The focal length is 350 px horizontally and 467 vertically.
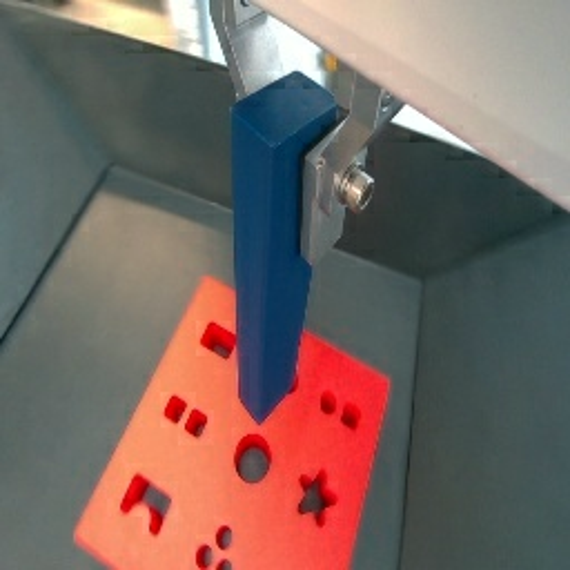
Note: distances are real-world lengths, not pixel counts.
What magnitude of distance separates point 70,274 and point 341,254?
1.215ft

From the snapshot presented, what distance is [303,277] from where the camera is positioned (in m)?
0.160

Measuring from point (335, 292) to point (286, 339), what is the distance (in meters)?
0.301

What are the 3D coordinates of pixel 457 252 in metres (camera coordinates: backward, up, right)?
(-0.443, 0.031, 0.229)

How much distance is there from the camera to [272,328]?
163mm

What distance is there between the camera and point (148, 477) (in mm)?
325

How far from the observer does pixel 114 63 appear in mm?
444

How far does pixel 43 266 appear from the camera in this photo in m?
0.456

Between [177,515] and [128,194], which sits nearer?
[177,515]

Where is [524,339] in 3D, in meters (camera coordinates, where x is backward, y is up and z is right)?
(-0.353, -0.042, 0.252)

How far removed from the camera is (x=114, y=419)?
0.392m

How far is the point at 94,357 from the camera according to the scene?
16.47 inches

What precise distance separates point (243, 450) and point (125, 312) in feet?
0.672

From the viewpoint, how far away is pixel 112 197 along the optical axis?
513 millimetres

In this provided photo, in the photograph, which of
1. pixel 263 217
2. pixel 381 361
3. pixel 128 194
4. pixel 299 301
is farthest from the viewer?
pixel 128 194

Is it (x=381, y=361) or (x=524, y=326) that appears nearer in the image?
(x=524, y=326)

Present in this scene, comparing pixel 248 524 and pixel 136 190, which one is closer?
pixel 248 524

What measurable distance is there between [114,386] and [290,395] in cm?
21.0

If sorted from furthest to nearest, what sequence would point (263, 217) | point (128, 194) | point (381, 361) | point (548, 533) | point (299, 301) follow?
point (128, 194) > point (381, 361) > point (548, 533) > point (299, 301) > point (263, 217)

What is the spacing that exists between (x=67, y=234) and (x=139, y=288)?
128mm

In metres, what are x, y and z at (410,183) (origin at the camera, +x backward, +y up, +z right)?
(-0.416, 0.092, 0.159)

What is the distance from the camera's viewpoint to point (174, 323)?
442 mm

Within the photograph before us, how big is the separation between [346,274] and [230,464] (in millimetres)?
248
